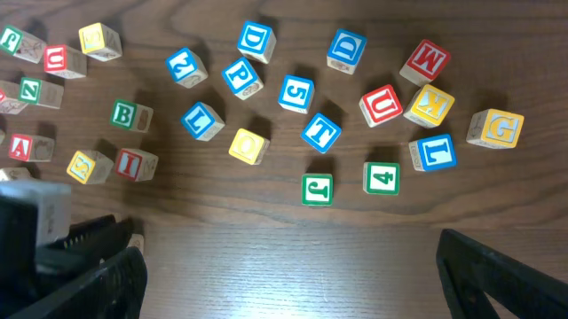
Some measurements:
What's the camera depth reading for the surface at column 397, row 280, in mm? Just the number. 301
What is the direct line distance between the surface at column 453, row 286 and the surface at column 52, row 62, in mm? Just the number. 435
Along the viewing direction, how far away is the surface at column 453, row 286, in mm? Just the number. 86
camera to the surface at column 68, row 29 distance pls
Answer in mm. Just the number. 369
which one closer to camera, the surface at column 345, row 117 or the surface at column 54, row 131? surface at column 345, row 117
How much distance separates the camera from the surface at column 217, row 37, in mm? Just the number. 336
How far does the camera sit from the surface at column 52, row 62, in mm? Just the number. 336
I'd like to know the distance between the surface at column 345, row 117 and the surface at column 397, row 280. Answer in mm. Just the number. 181
